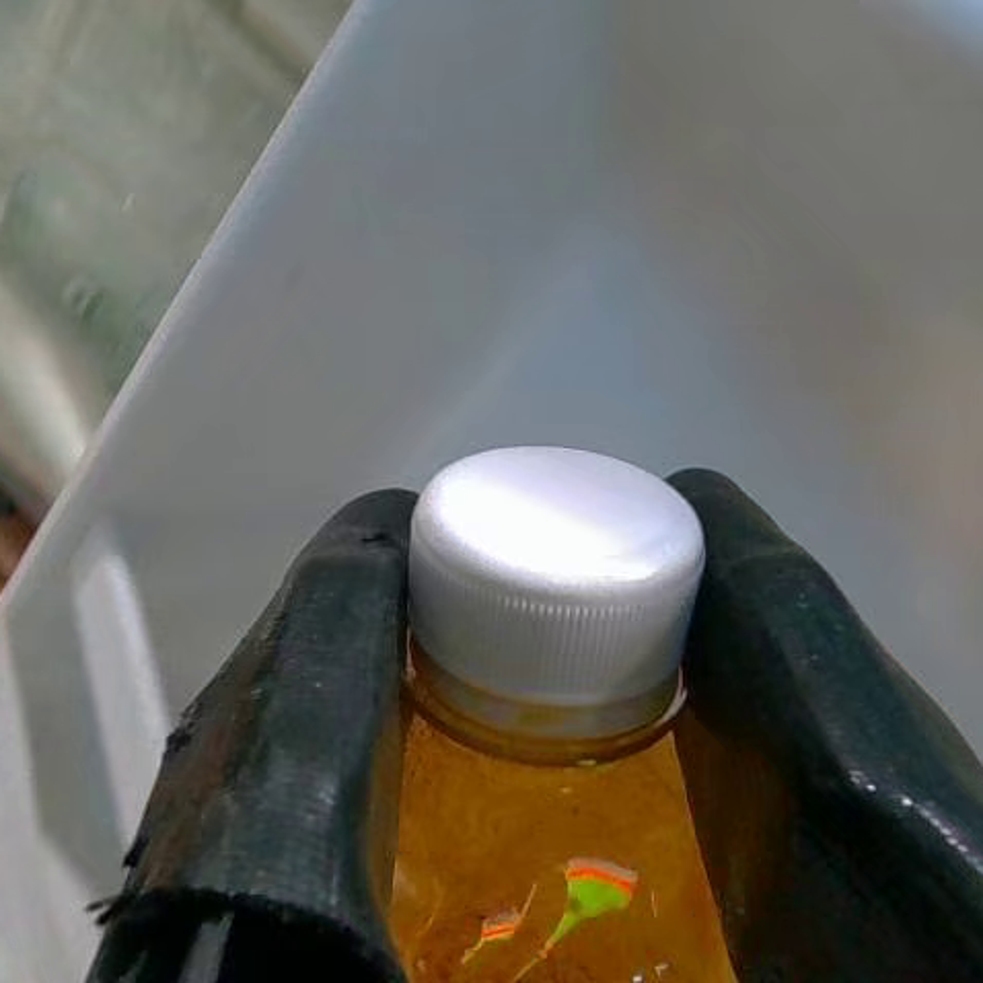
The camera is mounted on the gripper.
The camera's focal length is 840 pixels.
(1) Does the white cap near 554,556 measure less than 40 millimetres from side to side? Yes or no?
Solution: Yes.
